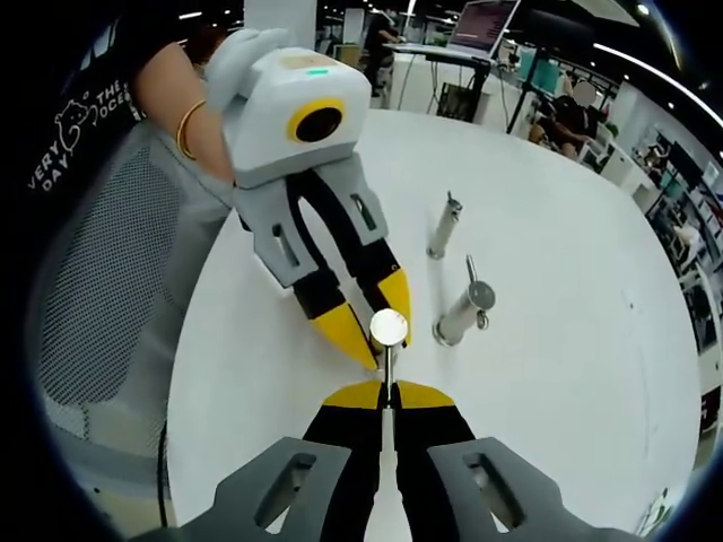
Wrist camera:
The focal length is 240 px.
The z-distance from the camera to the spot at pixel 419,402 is 86 millimeters.
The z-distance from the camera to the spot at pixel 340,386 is 157 millimeters.
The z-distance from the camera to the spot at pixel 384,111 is 441 millimeters.
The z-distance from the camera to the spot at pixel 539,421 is 142 millimeters.
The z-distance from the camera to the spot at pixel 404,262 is 220 millimeters.
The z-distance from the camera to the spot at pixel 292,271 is 118 millimeters.
